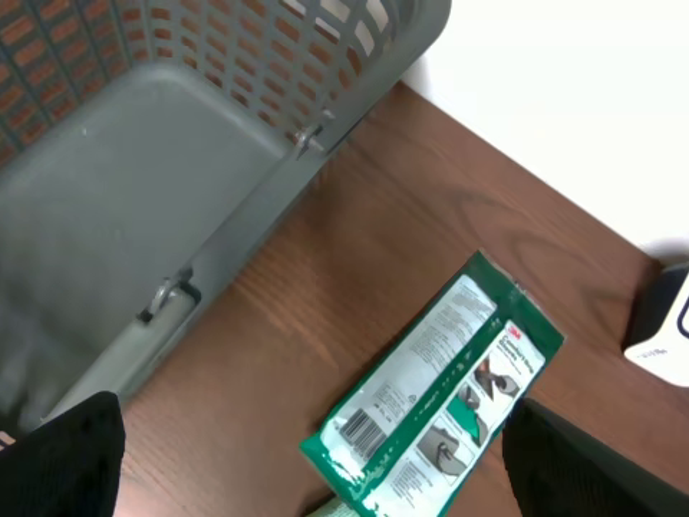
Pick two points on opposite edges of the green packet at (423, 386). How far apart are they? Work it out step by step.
Physical size ≈ 13.1 cm
Opposite edges: (388, 355), (488, 444)
Size in pixels = √((488 − 388)² + (444 − 355)²) = 134 px
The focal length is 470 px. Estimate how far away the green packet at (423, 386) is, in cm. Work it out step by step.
Distance from the camera = focal length × physical size / size in pixels = 470 × 13.1 / 134 = 45.9 cm
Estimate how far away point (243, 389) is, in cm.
44.6
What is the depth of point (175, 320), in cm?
18.8
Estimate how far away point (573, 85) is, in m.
0.48
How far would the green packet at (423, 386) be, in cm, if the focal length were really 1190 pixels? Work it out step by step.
Distance from the camera = focal length × physical size / size in pixels = 1190 × 13.1 / 134 = 116.3 cm
